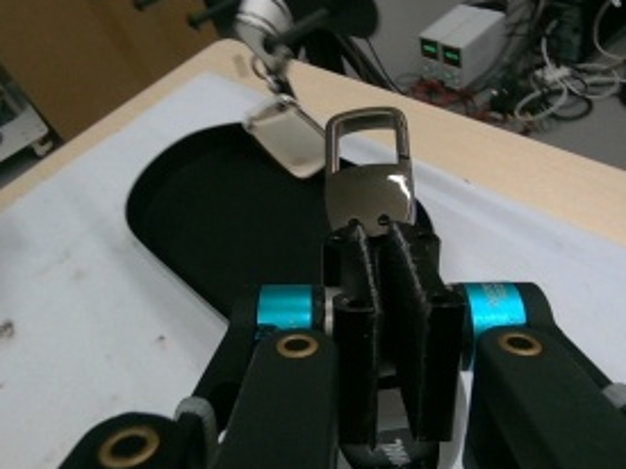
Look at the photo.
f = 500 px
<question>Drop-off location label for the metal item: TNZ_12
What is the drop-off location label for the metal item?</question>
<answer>The drop-off location label is TNZ_12.</answer>
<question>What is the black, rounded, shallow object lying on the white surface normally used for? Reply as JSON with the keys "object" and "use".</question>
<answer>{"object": "tray", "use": "holding or carrying items"}</answer>
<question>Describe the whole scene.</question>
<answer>A black gripper with bright blue parts is seen close up, with a shiny metal piece at its fingertips. Behind it, a black tray rests on a white surface over a light wooden table, and another metal piece hangs above the tray. In the background there is a pale electronic box with green displays and a tangle of cables.</answer>
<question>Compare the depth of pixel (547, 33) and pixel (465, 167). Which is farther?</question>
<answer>Pixel (547, 33)</answer>
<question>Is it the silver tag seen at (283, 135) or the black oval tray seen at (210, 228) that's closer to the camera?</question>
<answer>The silver tag</answer>
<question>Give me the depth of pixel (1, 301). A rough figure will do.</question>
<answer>446 mm</answer>
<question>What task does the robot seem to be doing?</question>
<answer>Handling metal keyrings over a tray</answer>
